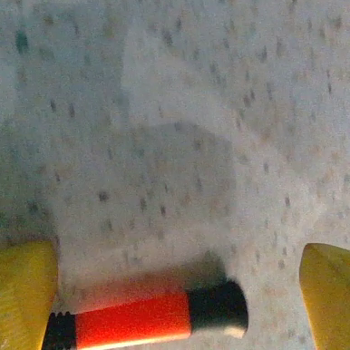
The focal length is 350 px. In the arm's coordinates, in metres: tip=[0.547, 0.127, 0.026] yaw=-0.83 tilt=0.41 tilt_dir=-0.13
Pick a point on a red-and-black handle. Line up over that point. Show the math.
Red-and-black handle: pixel (146, 319)
Where the gripper would land: (164, 239)
Offset right in the picture ≈ -0.009 m
Offset up in the picture ≈ -0.017 m
Picture right, in the arm's axes = (cos(yaw), sin(yaw)) = (cos(-0.83), sin(-0.83)) = (0.675, -0.738)
Picture up, in the arm's axes = (-sin(yaw), cos(yaw)) = (0.738, 0.675)
Move = offset right × picture right + offset up × picture up = -0.009 × (0.675, -0.738) + (-0.017) × (0.738, 0.675) = (-0.019, -0.005) m
Goal = tip + move = (0.547, 0.127) + (-0.019, -0.005) = (0.528, 0.122) m
Length of the move = √((-0.019)² + (-0.005)²) = 0.01965 m
Already lined up (within 0.02 m)? 0.01965 < 0.02, so yes
